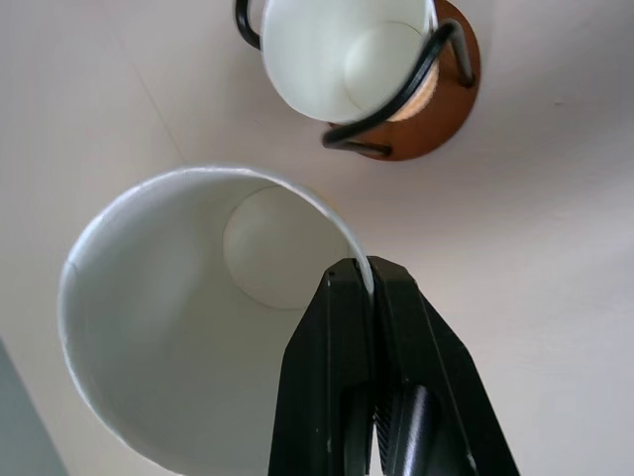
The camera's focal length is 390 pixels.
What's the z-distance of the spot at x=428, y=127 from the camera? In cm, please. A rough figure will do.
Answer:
25 cm
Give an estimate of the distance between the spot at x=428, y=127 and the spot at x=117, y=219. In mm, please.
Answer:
221 mm
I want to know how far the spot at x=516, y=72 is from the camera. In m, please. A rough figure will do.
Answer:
0.24 m
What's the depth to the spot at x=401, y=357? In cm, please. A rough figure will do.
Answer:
6 cm
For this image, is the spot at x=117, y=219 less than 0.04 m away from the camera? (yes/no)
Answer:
No
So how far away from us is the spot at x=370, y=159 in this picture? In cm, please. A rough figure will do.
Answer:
28 cm
